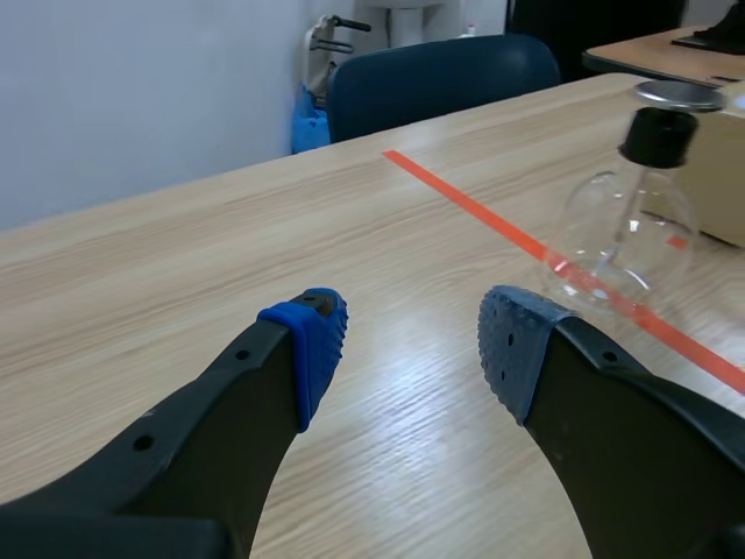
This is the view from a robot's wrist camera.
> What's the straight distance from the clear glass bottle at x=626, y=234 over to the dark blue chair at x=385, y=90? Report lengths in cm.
The distance is about 47.7 cm.
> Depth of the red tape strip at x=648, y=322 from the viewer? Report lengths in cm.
Roughly 33.7 cm.
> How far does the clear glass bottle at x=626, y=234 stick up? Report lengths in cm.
I'd say 14.1 cm.
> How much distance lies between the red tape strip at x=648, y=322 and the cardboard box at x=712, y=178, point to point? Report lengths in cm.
Somewhere around 16.2 cm.
